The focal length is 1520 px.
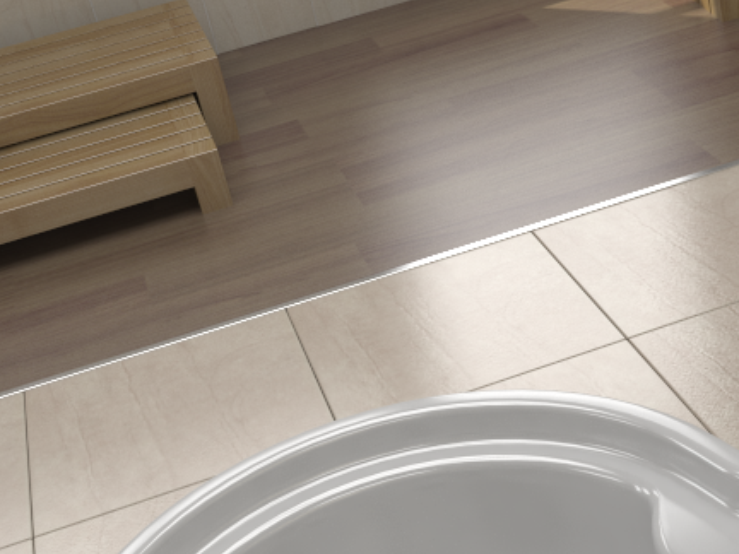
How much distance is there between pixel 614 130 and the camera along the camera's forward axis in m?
3.29

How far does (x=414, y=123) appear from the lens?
359 cm

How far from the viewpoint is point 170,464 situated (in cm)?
250

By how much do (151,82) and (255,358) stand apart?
114 centimetres

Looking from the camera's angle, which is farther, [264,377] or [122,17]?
[122,17]

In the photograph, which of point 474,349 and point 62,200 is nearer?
point 474,349

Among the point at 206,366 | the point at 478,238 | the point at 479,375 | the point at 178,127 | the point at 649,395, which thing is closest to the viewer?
the point at 649,395

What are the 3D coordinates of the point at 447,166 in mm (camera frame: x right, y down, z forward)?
(172, -243, 3323)

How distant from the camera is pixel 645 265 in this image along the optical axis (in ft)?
8.93

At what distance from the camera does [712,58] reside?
354 centimetres

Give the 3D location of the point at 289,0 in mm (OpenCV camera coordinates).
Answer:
(-231, -806, 4413)

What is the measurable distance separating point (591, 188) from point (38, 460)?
1.21 m

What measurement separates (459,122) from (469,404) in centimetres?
126

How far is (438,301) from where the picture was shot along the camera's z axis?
9.12ft

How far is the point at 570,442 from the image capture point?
2365 mm

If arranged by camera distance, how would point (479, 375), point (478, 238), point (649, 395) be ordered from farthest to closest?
point (478, 238), point (479, 375), point (649, 395)

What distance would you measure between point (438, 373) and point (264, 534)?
41cm

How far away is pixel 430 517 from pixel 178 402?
0.51 meters

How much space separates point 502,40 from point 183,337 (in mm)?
1513

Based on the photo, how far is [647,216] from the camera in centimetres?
289

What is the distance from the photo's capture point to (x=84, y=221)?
3.51 metres

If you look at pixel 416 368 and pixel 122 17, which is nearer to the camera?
pixel 416 368

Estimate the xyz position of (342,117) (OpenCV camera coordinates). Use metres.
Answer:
(-0.06, -0.40, 3.74)
